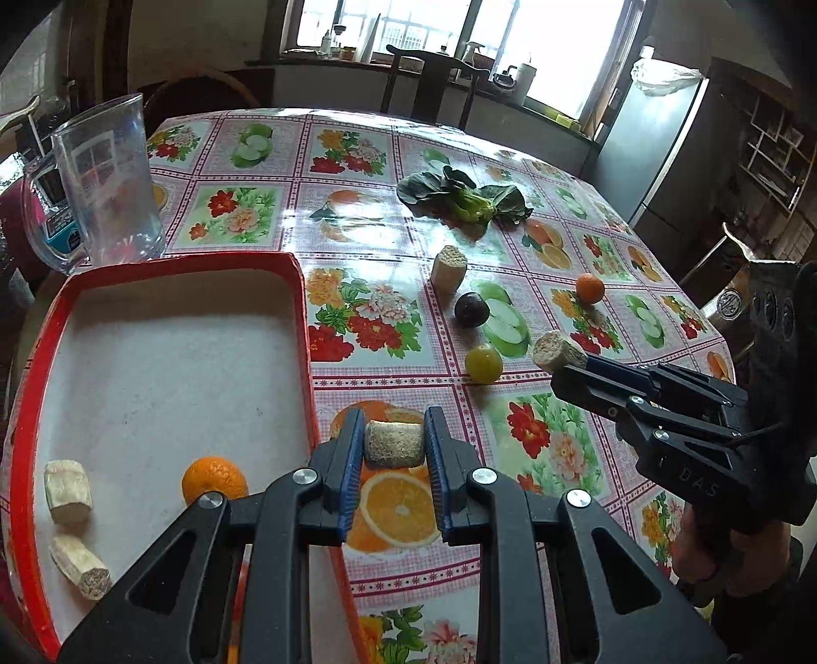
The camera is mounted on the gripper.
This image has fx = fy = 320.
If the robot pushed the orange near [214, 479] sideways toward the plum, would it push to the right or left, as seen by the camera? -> right
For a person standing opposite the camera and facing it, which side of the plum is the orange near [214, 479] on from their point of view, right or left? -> right
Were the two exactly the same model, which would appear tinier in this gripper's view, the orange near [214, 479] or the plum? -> the plum
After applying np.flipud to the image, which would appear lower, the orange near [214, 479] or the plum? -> the plum
